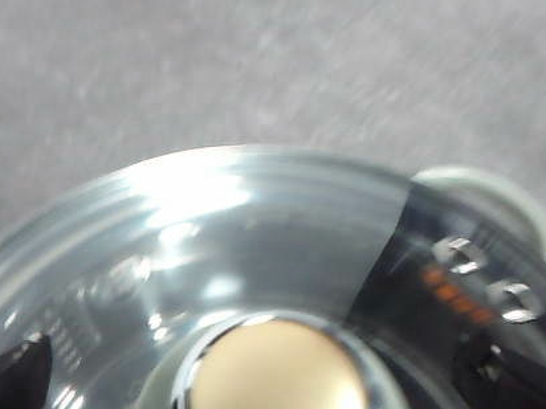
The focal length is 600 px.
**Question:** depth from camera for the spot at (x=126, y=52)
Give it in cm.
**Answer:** 49.1

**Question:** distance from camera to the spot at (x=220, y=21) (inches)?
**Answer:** 20.5

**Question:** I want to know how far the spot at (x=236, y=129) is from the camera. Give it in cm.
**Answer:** 44.7

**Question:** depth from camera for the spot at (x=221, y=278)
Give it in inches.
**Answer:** 10.4

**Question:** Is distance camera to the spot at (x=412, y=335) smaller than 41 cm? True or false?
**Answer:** True

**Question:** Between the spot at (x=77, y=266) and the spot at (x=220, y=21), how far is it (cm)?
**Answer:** 34.6

